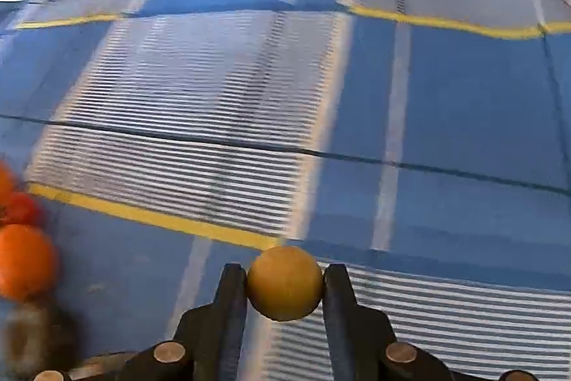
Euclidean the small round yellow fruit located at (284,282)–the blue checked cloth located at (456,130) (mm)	126
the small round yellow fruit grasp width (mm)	21
